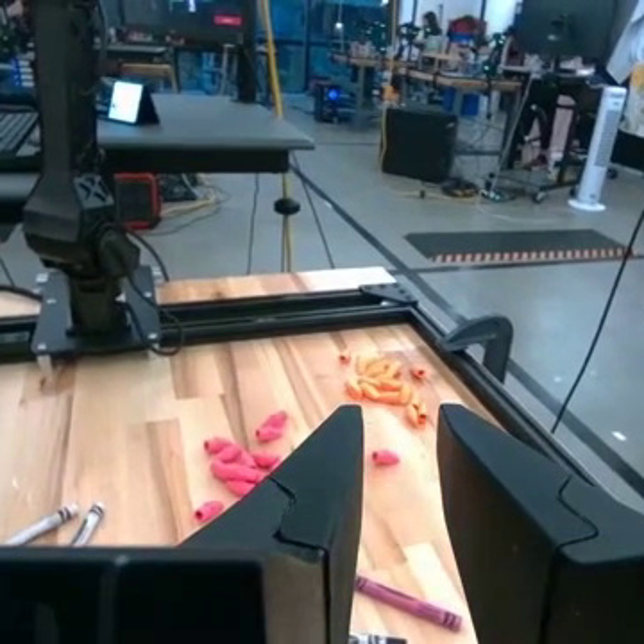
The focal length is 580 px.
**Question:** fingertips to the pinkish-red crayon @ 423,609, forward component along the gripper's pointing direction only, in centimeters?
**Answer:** 18.8

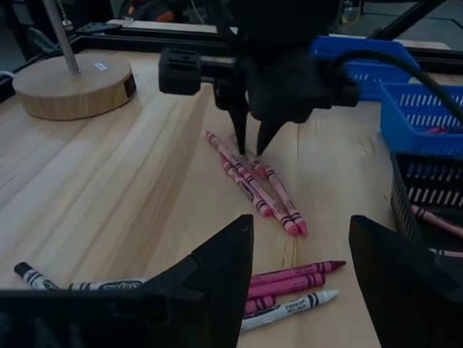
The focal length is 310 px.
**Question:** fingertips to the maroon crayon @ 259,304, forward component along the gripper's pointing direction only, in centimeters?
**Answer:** 7.1

